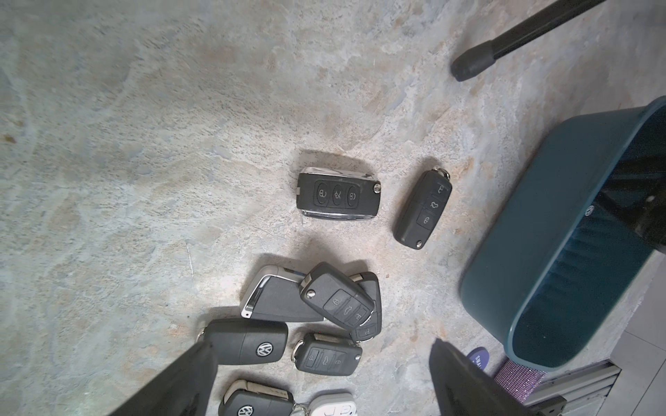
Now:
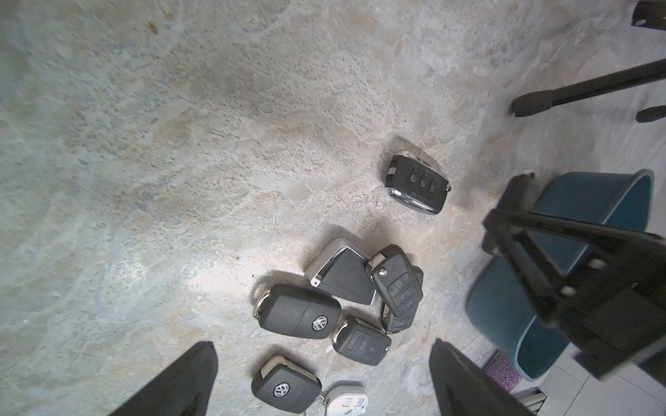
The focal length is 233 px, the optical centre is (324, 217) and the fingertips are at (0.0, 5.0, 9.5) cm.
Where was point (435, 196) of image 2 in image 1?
[360, 202]
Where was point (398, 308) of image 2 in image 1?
[345, 323]
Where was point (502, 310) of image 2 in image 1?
[490, 301]
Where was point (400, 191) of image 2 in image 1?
[311, 210]
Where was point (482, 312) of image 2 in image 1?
[473, 303]
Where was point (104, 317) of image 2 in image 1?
[64, 375]
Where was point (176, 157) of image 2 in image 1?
[75, 237]
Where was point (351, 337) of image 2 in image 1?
[309, 355]
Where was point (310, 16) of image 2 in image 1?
[157, 71]
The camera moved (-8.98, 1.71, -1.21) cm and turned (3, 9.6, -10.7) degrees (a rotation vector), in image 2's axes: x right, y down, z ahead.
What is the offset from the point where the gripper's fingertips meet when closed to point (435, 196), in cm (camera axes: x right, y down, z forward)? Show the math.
Match in image 1: (360, 202)
Lens distortion: small
With the camera's turn undone = (360, 202) rotated by (-3, -9.6, 10.7) degrees = (322, 218)
Disparity in x = 322 − 435 = -113 px
Pixels from centre = 322 − 324 = -2 px
Depth = (focal length × move right − pixels from centre × move ahead) / disparity = (233 × (-8.98) − (-2) × (-1.21)) / (-113) = (-2092.34 − 2.42) / (-113) = -2094.76 / (-113) = 18.5 cm
Right of the camera = (x − centre x) × depth / focal length = (435 − 324) × 18.5 / 233 = 8.8 cm
Down from the camera = (y − centre y) × depth / focal length = (196 − 217) × 18.5 / 233 = -1.7 cm
Offset = (right, down, depth) − fingertips = (8.8, -1.7, 18.5) − (0.0, 5.0, 9.5) = (8.8, -6.7, 9.0) cm
Between the fingers? no
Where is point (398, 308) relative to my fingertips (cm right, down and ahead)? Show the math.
Match in image 1: (345, 323)
Lens distortion: small
With the camera's turn undone = (345, 323) rotated by (-3, -9.6, 10.7) degrees = (284, 337)
Disparity in x = 284 − 398 = -114 px
Pixels from centre = 284 − 324 = -40 px
Depth = (focal length × move right − pixels from centre × move ahead) / disparity = (233 × (-8.98) − (-40) × (-1.21)) / (-114) = (-2092.34 − 48.4) / (-114) = -2140.74 / (-114) = 18.8 cm
Right of the camera ≈ 6.0 cm
Down from the camera ≈ 6.8 cm
Offset = (right, down, depth) − fingertips = (6.0, 6.8, 18.8) − (0.0, 5.0, 9.5) = (6.0, 1.8, 9.3) cm
Between the fingers? no
